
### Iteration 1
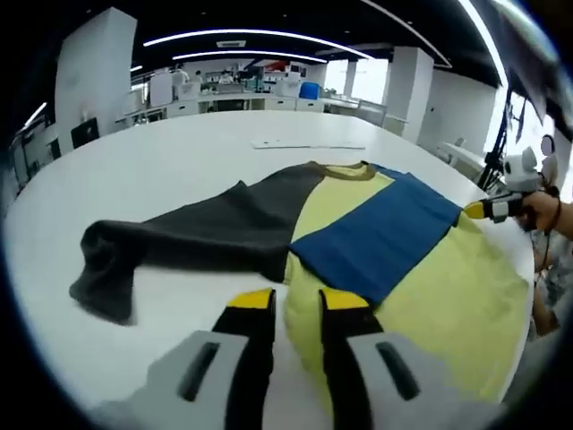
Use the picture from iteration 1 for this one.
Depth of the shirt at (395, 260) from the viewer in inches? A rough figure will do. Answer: 6

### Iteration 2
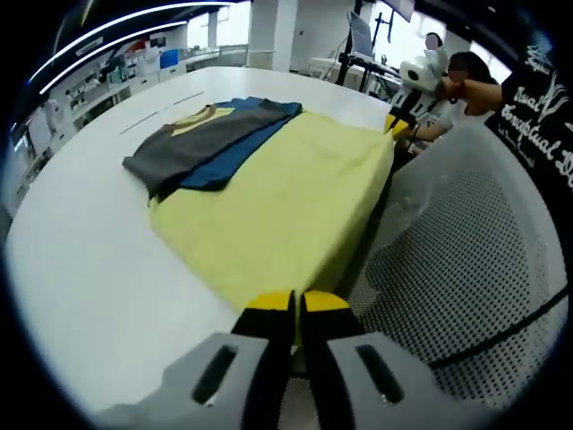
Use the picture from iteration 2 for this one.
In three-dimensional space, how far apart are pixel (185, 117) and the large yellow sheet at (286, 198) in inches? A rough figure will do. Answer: 13
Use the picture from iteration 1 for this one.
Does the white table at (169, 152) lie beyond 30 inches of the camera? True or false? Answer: False
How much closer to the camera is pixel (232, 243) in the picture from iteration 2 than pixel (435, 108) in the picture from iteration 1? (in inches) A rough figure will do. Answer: 125
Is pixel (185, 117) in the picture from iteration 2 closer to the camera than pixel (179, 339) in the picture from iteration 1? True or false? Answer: False
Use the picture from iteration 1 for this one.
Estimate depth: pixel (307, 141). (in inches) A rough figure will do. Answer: 18
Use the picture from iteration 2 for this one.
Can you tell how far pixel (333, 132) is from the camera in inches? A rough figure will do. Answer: 12
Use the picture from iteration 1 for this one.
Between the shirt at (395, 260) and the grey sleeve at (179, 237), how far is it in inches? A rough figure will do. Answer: 8
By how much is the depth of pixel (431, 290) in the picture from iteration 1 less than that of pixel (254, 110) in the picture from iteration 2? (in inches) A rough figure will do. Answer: 8
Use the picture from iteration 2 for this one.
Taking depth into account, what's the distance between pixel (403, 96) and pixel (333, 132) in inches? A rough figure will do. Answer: 6
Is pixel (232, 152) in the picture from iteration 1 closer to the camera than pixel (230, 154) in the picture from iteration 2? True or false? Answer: False
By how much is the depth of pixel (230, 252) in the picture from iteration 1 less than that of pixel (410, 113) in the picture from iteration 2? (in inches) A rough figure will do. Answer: 4
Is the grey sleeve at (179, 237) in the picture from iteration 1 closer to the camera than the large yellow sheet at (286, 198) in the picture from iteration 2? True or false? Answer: True
